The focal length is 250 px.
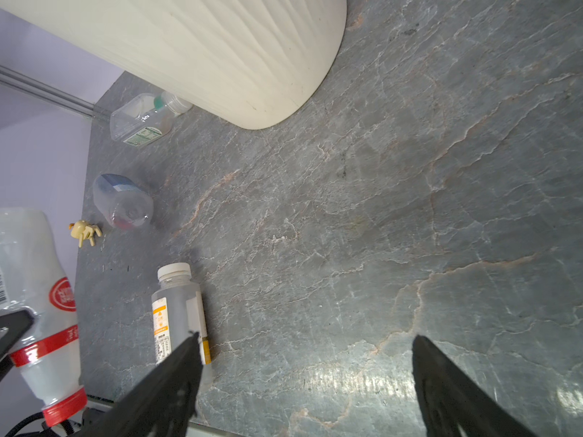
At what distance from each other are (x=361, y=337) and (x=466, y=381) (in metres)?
0.165

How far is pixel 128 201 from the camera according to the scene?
0.428m

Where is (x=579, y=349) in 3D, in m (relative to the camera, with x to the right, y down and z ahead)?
(0.179, 0.076, 0.143)

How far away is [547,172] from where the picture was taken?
0.523 feet

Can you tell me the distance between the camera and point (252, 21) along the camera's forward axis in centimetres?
19.3

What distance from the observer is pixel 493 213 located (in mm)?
175

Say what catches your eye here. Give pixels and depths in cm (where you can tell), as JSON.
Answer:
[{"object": "clear plastic bottle", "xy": [24, 272]}, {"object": "bin", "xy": [217, 56], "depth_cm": 20.6}]

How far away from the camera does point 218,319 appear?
0.333 m

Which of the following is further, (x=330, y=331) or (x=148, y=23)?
(x=330, y=331)

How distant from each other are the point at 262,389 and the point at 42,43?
87.8 cm

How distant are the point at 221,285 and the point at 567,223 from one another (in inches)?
13.49

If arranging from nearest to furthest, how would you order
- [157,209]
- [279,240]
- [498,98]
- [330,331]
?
[498,98]
[330,331]
[279,240]
[157,209]

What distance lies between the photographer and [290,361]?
26.2 centimetres

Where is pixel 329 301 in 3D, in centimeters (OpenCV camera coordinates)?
(3.9, 7.7, 24.4)

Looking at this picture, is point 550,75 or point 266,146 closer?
point 550,75

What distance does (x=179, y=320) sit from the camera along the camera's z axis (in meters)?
0.309

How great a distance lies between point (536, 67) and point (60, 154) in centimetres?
99.1

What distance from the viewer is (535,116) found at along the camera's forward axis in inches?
6.53
